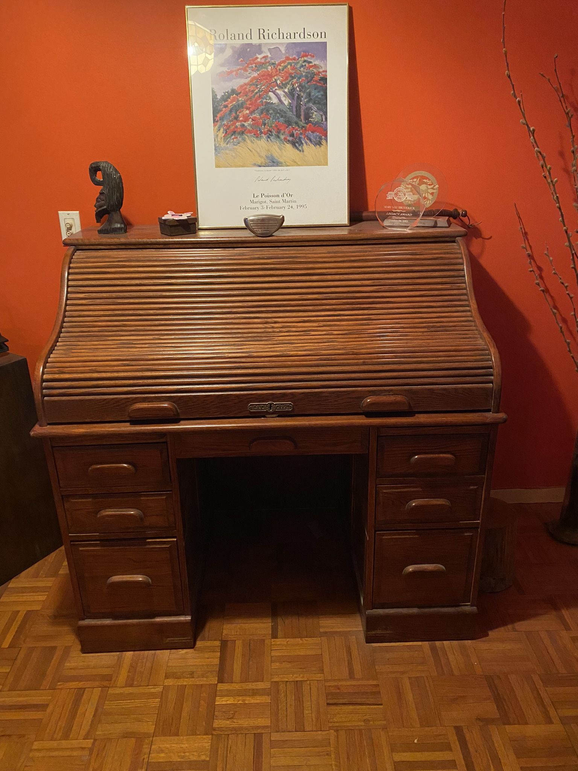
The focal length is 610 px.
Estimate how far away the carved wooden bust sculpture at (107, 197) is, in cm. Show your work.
Endpoints: (103, 161), (114, 234)
Physical size ≈ 24.7 cm
Size in pixels = √((114 − 103)² + (234 − 161)²) = 74 px
Distance = focal length × physical size / size in pixels = 610 × 24.7 / 74 = 203.6 cm
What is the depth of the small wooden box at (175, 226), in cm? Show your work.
Endpoints: (159, 227), (196, 226)
Physical size ≈ 12.3 cm
Size in pixels = √((196 − 159)² + (227 − 226)²) = 37 px
Distance = focal length × physical size / size in pixels = 610 × 12.3 / 37 = 202.8 cm
